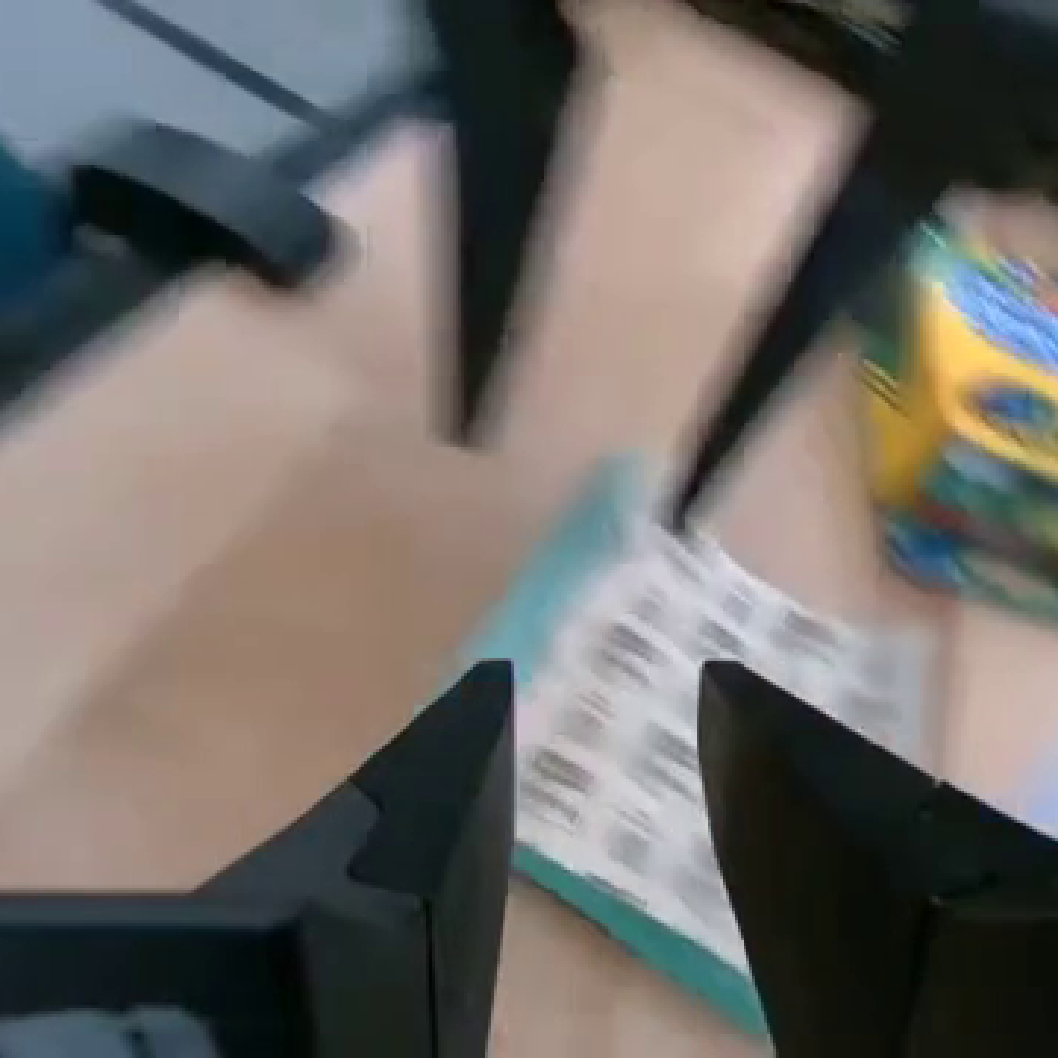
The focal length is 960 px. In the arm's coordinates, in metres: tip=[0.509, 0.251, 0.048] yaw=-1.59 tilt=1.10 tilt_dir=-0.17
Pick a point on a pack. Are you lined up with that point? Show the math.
Pack: at (621, 715)
Going straight down, the gripper lands at: (483, 867)
Error right in the picture ≈ 0.024 m
Error up in the picture ≈ 0.029 m
Picture right, in the arm's axes = (cos(yaw), sin(yaw)) = (cos(-1.59), sin(-1.59)) = (-0.019, -1.000)
Picture up, in the arm's axes = (-sin(yaw), cos(yaw)) = (1.000, -0.019)
Move = error right * picture right + error up * picture up = 0.024 * (-0.019, -1.000) + 0.029 * (1.000, -0.019) = (0.029, -0.025) m
New position = tip + move = (0.509, 0.251) + (0.029, -0.025) = (0.538, 0.226) m
Distance to move = sqrt(0.029^2 + (-0.025)^2) = 0.038 m
Lined up (within 0.02 m)? 0.038 >= 0.02, so no
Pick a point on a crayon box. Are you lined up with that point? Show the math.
Crayon box: at (1027, 427)
Going straight down, the gripper lands at: (483, 867)
Error right in the picture ≈ 0.120 m
Error up in the picture ≈ 0.106 m
Picture right, in the arm's axes = (cos(yaw), sin(yaw)) = (cos(-1.59), sin(-1.59)) = (-0.019, -1.000)
Picture up, in the arm's axes = (-sin(yaw), cos(yaw)) = (1.000, -0.019)
Move = error right * picture right + error up * picture up = 0.120 * (-0.019, -1.000) + 0.106 * (1.000, -0.019) = (0.104, -0.122) m
New position = tip + move = (0.509, 0.251) + (0.104, -0.122) = (0.613, 0.129) m
Distance to move = sqrt(0.104^2 + (-0.122)^2) = 0.160 m
Lined up (within 0.02 m)? 0.160 >= 0.02, so no
